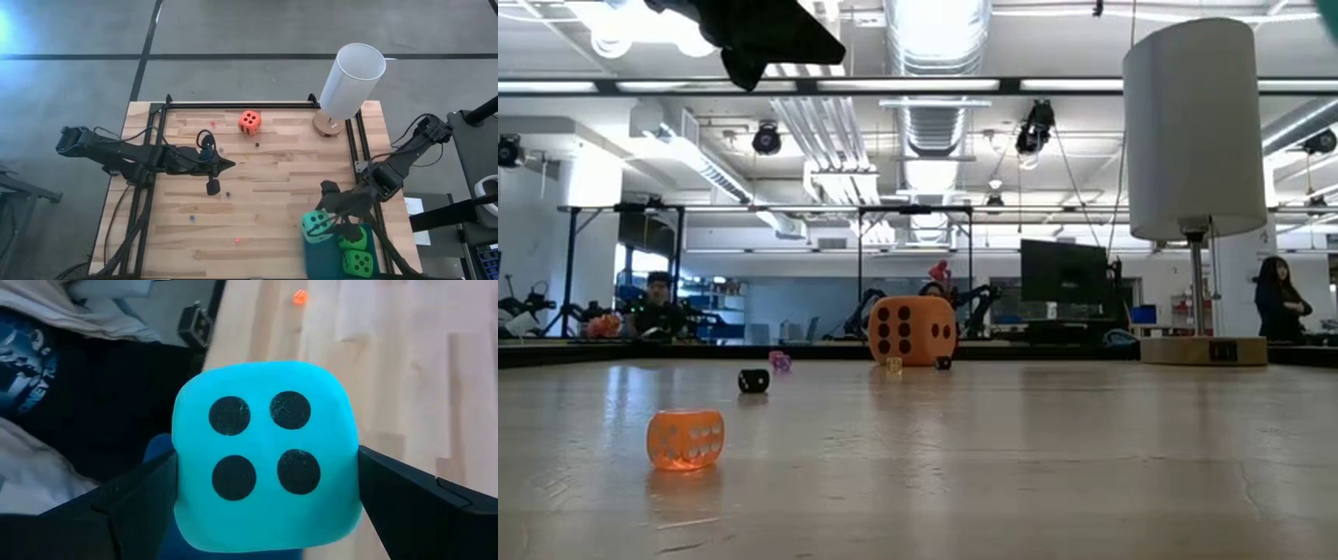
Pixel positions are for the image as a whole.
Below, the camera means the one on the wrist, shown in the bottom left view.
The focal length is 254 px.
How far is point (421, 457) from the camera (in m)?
0.272
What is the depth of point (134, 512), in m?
0.069
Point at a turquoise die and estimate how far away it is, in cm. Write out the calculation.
Pixel: (265, 455)
Edge pixels: (178, 460), (357, 452)
Span in pixels = sqrt((357 - 178)^2 + (460 - 452)^2) = 179 px
Actual span ≈ 7.1 cm
Distance = focal length * actual span / span in pixels = 254 * 7.1 / 179 = 10.1 cm
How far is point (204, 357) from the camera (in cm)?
39.4
